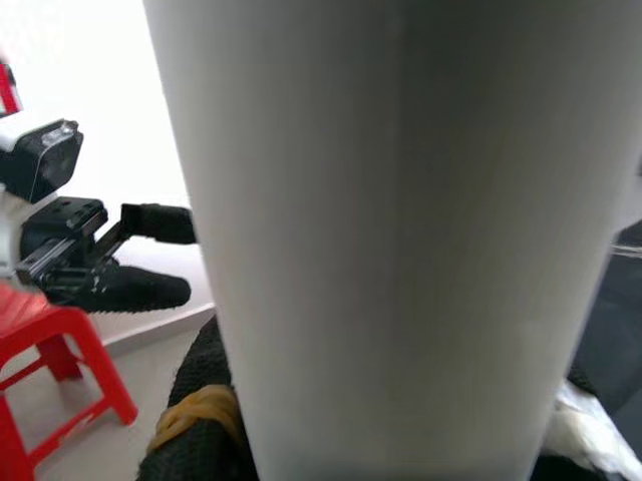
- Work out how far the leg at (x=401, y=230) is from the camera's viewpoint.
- 5.2cm
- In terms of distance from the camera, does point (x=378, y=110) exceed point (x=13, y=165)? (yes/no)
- No
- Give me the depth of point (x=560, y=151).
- 4.9cm
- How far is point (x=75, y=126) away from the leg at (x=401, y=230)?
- 26.4cm
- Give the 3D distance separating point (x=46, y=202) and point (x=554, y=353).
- 28.1cm
